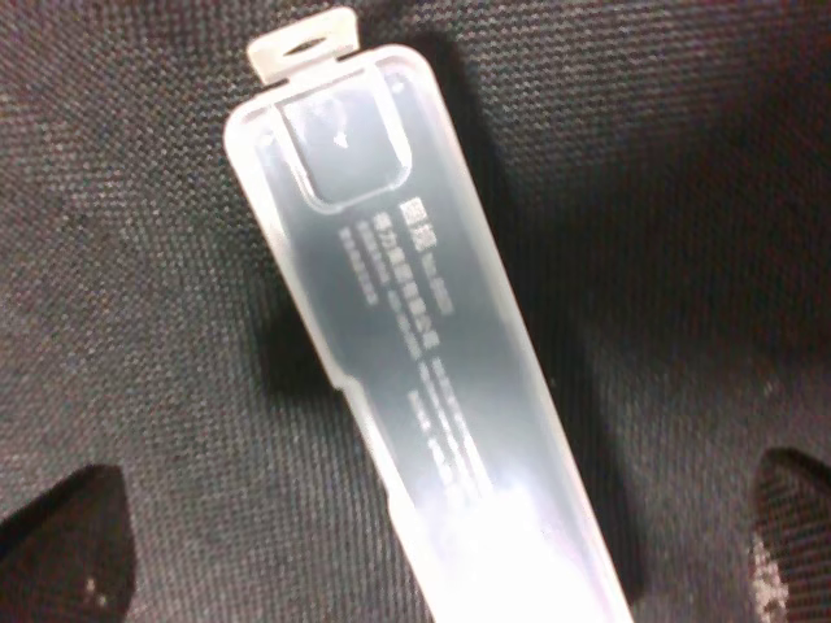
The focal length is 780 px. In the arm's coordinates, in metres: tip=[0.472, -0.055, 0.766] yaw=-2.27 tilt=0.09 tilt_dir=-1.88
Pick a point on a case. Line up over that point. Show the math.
Case: at (416, 352)
Spot straight below the gripper: (436, 467)
Gap right in the picture ≈ -0.004 m
Gap up in the picture ≈ 0.022 m
Picture right, in the arm's axes = (cos(yaw), sin(yaw)) = (cos(-2.27), sin(-2.27)) = (-0.644, -0.765)
Picture up, in the arm's axes = (-sin(yaw), cos(yaw)) = (0.765, -0.644)
Move = gap right * picture right + gap up * picture up = -0.004 * (-0.644, -0.765) + 0.022 * (0.765, -0.644) = (0.019, -0.011) m
Target = tip + move = (0.472, -0.055) + (0.019, -0.011) = (0.491, -0.066) m
Length of the move = sqrt(0.019^2 + (-0.011)^2) = 0.022 m
Already lined up (within 0.02 m)? 0.022 >= 0.02, so no
